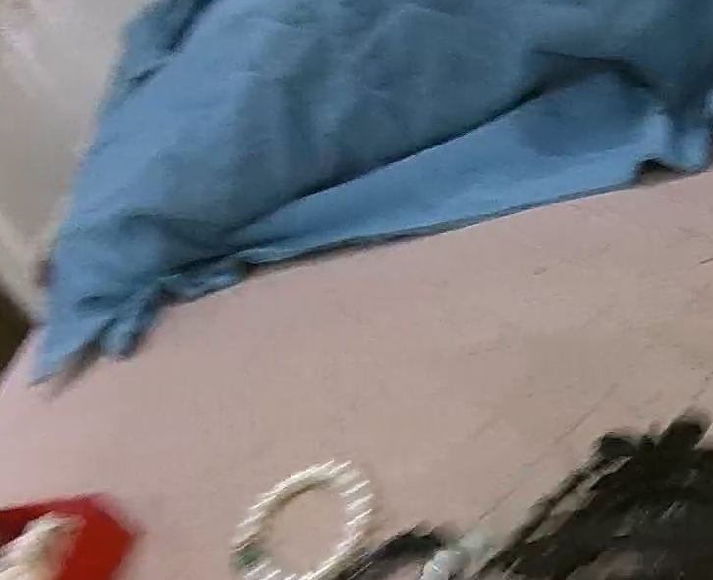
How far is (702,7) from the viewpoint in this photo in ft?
1.077

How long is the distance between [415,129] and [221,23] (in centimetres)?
30.8

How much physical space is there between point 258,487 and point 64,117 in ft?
3.224

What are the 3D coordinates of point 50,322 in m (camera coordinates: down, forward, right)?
(0.019, 0.677, -0.373)

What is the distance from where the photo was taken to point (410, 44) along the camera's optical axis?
417mm

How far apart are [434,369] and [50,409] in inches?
19.36

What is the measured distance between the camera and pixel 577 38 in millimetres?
363

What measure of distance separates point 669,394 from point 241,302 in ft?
1.232

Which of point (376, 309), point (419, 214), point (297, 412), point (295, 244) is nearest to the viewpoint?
point (297, 412)

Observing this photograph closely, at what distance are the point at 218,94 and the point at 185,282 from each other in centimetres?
19.2

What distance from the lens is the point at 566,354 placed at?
0.250m

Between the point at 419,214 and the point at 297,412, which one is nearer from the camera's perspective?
the point at 297,412

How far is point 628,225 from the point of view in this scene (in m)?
0.308

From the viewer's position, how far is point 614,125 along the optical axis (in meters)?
0.386

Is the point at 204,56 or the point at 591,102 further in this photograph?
the point at 204,56

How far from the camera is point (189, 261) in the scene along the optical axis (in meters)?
0.608

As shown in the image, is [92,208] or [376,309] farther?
[92,208]

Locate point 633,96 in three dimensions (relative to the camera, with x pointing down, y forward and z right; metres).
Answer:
(-0.148, 0.384, 0.187)

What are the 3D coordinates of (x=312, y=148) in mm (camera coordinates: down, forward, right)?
(-118, 493, -37)

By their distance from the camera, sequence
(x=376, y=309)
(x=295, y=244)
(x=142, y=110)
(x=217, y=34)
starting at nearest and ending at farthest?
(x=376, y=309) → (x=295, y=244) → (x=217, y=34) → (x=142, y=110)

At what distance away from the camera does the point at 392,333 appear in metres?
0.337

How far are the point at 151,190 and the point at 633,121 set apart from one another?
42.9 cm

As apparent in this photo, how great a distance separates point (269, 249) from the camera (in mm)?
540
